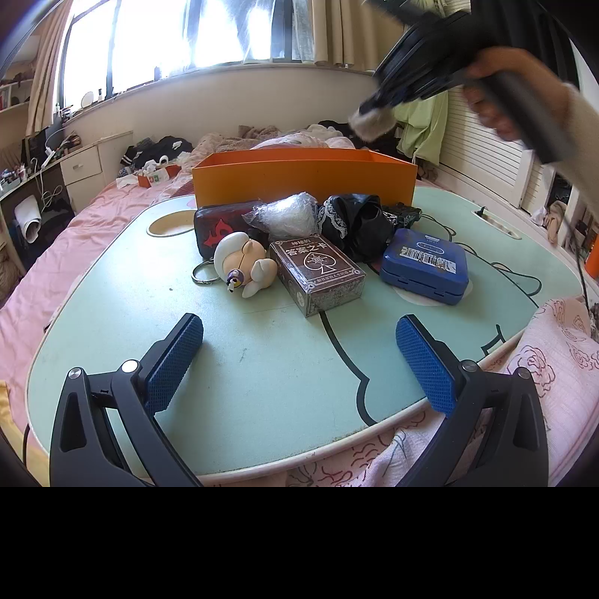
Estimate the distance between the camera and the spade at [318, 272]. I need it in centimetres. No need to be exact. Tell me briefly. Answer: Looks like 14 cm.
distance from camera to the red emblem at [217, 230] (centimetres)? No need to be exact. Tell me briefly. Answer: Roughly 17 cm from the viewpoint.
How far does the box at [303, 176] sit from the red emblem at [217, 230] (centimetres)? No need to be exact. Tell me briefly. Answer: Close to 9 cm.
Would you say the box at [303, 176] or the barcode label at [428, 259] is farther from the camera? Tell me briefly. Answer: The box is the farther one.
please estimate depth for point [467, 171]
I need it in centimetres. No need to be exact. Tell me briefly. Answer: The depth is 82 cm.
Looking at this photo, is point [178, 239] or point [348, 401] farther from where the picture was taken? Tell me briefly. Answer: Point [178, 239], I'd say.
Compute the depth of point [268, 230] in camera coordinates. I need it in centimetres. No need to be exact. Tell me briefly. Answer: About 17 cm.
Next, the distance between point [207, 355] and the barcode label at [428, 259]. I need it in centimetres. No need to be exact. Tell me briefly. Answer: It's about 15 cm.
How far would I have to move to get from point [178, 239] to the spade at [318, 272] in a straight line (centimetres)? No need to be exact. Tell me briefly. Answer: ~15 cm
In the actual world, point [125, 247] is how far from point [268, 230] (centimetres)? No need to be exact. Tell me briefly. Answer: Close to 16 cm.
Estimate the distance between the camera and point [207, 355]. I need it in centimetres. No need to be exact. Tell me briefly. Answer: Roughly 10 cm from the viewpoint.
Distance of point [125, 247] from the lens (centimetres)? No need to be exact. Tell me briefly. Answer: Around 20 cm.
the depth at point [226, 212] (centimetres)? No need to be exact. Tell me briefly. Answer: I'd say 17 cm.
